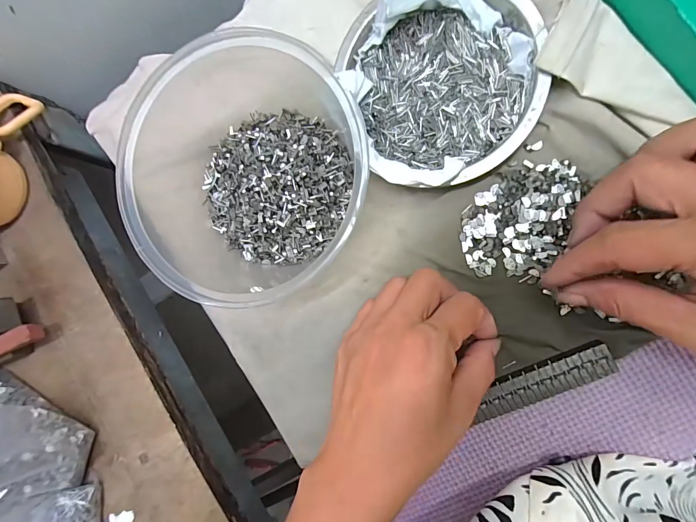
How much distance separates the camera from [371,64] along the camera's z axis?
0.23 metres

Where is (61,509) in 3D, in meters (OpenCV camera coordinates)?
(-0.192, 0.166, 0.243)

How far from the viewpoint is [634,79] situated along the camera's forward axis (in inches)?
7.43

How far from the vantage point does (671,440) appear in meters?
0.21

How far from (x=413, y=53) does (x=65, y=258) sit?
0.919 feet

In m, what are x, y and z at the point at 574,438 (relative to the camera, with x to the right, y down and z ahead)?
(0.137, 0.108, 0.220)

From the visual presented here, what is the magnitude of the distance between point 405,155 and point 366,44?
0.244 ft

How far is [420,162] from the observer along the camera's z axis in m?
0.23

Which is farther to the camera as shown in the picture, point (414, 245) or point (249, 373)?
point (249, 373)

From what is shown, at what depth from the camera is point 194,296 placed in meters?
0.19

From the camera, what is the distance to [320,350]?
253 mm

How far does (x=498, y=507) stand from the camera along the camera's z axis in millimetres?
194

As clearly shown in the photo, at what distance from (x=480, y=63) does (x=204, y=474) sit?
320 mm

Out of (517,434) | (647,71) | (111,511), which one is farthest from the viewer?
(111,511)

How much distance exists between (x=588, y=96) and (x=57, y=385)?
393 mm

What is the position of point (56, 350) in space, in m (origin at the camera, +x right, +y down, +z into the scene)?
(-0.215, 0.066, 0.268)

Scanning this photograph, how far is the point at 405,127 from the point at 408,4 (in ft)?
0.22

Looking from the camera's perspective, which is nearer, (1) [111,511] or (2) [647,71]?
(2) [647,71]

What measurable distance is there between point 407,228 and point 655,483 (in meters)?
0.21

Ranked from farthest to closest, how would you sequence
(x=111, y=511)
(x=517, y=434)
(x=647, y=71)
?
1. (x=111, y=511)
2. (x=517, y=434)
3. (x=647, y=71)

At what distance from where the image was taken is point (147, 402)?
25.0cm

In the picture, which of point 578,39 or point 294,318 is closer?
point 578,39

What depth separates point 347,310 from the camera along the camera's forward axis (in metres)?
0.24
